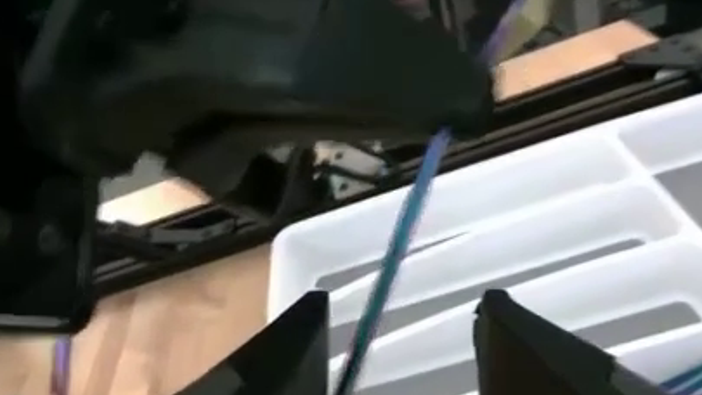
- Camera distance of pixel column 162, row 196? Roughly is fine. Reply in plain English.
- The camera sees pixel column 162, row 196 at a depth of 64 cm.
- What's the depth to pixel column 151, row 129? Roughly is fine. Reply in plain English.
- In this image, the depth of pixel column 151, row 129 is roughly 12 cm.
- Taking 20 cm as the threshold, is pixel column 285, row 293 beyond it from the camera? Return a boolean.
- true
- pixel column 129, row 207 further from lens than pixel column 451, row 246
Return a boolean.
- true
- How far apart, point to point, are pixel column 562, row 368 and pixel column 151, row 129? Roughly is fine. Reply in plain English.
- Measured point to point, pixel column 562, row 368 and pixel column 151, row 129 are 9 cm apart.
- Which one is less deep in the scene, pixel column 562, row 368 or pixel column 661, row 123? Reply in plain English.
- Of pixel column 562, row 368 and pixel column 661, row 123, the camera is closer to pixel column 562, row 368.
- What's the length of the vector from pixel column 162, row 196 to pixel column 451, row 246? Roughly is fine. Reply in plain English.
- The distance separating pixel column 162, row 196 and pixel column 451, row 246 is roughly 39 cm.
